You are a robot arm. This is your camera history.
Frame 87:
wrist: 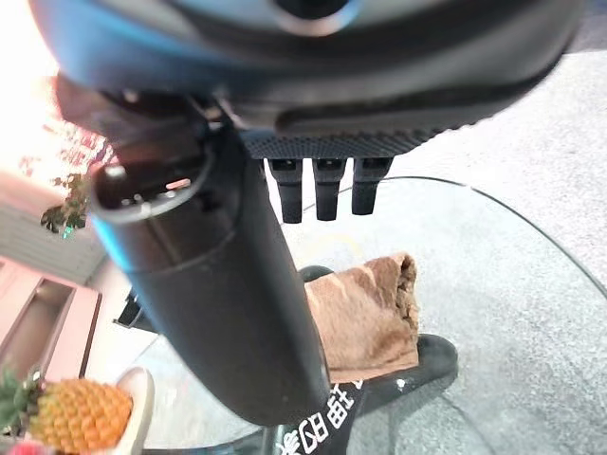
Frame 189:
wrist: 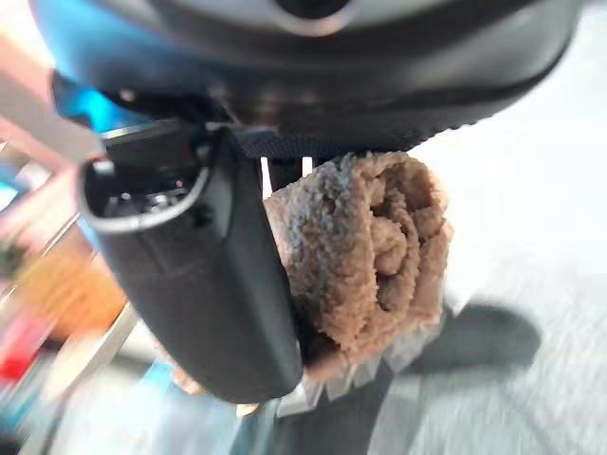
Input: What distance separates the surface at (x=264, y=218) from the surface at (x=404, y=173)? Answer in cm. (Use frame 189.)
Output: 3.8cm
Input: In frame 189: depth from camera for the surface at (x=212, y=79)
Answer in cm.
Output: 4.4cm
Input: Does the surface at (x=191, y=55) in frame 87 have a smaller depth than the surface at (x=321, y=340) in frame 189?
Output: yes
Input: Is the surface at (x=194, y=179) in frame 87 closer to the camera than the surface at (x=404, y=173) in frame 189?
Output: yes
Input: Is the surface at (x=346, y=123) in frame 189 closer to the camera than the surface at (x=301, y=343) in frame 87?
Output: yes
